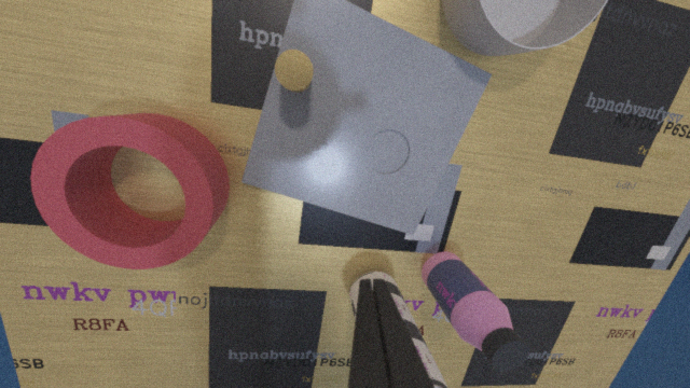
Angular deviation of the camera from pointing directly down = 20 degrees
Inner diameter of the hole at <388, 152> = 4.0 centimeters
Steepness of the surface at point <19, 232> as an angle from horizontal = 0 degrees
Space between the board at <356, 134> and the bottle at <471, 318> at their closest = 4.2 centimeters
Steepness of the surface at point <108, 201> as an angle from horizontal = 90 degrees
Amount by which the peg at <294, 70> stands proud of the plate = 4.8 centimeters
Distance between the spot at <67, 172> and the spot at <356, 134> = 20.6 centimeters
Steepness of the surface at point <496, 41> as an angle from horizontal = 90 degrees
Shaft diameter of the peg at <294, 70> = 2.4 centimeters
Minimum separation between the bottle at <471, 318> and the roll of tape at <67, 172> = 21.4 centimeters
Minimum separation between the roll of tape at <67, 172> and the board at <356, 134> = 1.2 centimeters
